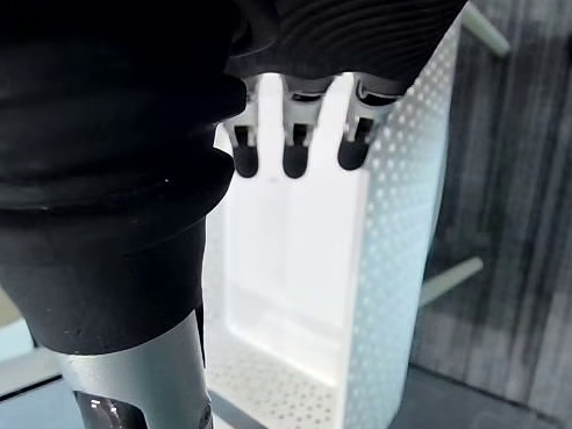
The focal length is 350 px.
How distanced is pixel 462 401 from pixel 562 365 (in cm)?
17.1

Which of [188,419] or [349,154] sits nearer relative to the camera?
[188,419]

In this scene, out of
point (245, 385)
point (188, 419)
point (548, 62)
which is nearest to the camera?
point (188, 419)

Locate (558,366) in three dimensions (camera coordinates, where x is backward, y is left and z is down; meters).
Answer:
(-0.558, -0.449, 0.251)

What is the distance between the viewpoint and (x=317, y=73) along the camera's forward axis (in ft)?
0.287

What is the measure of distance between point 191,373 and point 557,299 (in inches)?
26.16

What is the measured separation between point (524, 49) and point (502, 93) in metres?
0.069

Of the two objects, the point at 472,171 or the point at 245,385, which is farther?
the point at 472,171

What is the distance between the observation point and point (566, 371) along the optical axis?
552 mm

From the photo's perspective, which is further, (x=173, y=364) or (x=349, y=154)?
(x=349, y=154)

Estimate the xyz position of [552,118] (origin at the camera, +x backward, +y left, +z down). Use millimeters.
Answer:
(-514, -408, -148)

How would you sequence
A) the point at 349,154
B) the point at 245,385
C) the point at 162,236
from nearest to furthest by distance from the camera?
the point at 162,236
the point at 349,154
the point at 245,385

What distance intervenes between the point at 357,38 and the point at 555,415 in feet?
2.502

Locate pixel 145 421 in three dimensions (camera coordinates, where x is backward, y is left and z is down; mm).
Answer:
(-69, 26, 39)

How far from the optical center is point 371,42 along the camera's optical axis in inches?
2.99

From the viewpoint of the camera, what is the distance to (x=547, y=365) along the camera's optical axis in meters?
0.568

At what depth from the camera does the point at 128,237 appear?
5.2 cm

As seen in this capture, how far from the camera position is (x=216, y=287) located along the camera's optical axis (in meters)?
0.427

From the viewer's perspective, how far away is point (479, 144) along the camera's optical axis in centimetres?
58.2

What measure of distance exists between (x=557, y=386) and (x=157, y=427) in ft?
2.381

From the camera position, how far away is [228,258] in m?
0.418

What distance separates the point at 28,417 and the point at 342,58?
0.619 metres

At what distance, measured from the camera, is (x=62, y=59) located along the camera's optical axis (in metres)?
0.041
